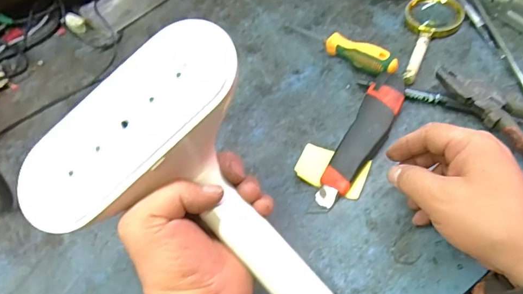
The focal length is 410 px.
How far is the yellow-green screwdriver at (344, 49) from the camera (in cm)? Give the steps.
Opposite edges: (289, 27), (398, 63)
True span across the line of sight ≈ 13.3 cm
Span in pixels = √((398 − 289)² + (63 − 27)²) = 115 px
Distance from the camera = focal length × true span / span in pixels = 410 × 13.3 / 115 = 47.4 cm
